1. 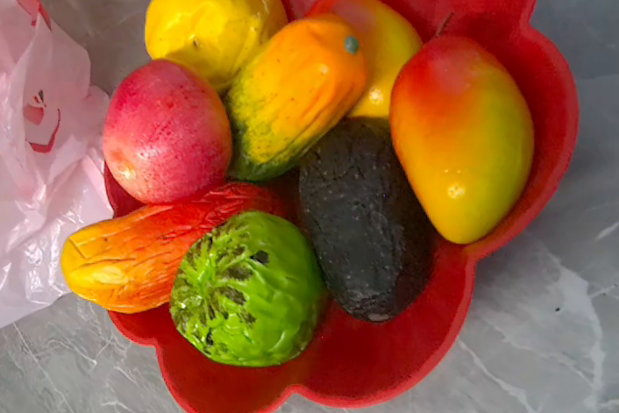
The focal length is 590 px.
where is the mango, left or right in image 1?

Right

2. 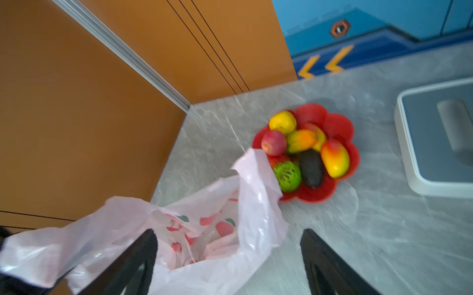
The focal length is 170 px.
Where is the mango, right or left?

Right

